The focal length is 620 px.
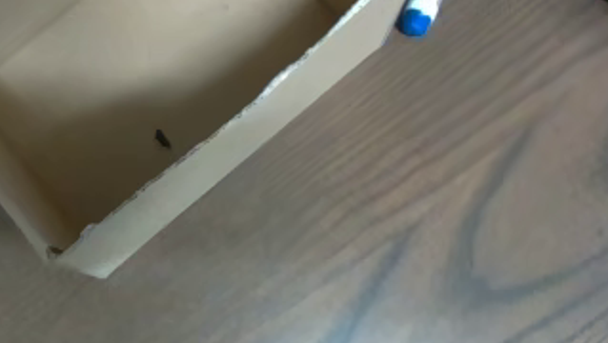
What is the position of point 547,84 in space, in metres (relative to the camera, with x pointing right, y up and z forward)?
(0.125, 0.044, 0.354)

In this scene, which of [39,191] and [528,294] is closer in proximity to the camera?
[39,191]

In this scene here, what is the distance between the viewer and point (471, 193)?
33.5cm

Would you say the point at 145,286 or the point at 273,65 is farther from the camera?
the point at 273,65

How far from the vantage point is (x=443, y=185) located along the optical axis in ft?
1.099

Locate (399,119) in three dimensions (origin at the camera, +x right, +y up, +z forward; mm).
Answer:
(48, 26, 341)

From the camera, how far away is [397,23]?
0.353 meters

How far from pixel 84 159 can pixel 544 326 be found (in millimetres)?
249

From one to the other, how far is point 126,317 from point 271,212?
92 millimetres

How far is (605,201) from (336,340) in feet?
0.506

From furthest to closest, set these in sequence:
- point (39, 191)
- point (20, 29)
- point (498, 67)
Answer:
point (498, 67)
point (20, 29)
point (39, 191)

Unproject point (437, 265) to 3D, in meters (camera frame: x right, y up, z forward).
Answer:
(0.066, -0.049, 0.325)

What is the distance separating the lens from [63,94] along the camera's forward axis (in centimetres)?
32.7

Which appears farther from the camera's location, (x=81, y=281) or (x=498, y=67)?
(x=498, y=67)

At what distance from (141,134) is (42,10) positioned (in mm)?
85

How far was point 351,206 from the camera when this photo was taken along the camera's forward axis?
328mm

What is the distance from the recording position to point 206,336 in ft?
0.997

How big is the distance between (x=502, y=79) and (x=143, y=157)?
0.193 meters

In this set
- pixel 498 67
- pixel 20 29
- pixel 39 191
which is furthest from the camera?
pixel 498 67

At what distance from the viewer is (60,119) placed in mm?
323

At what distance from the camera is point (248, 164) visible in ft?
1.074

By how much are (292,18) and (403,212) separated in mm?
120

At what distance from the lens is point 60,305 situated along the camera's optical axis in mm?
300
